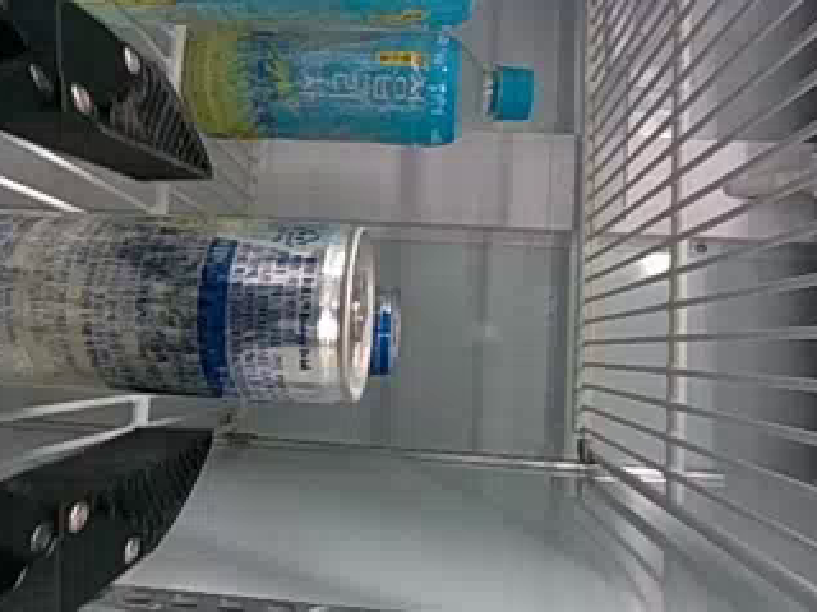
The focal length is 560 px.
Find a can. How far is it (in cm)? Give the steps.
Location: (154, 304)
Edge pixels: (152, 390), (157, 217)
Size in pixels = sqrt((157 - 152)^2 + (390 - 217)^2) = 173 px
Actual size ≈ 4.8 cm
Depth = focal length * actual size / size in pixels = 560 * 4.8 / 173 = 15.5 cm
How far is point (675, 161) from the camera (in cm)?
29.1
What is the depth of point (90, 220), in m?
0.16
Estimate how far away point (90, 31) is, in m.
0.13
